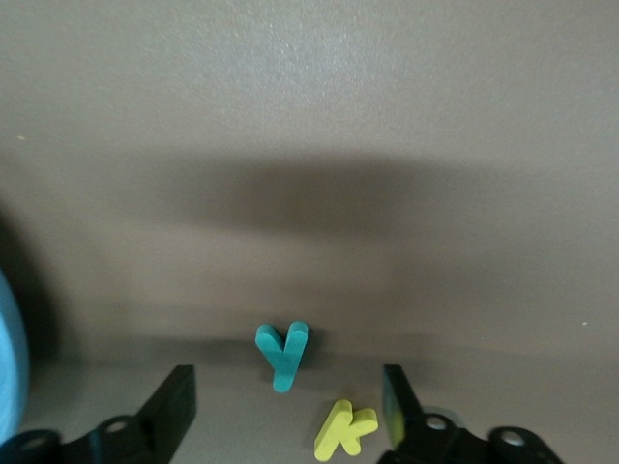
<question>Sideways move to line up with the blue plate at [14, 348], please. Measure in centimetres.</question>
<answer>11 cm left</answer>
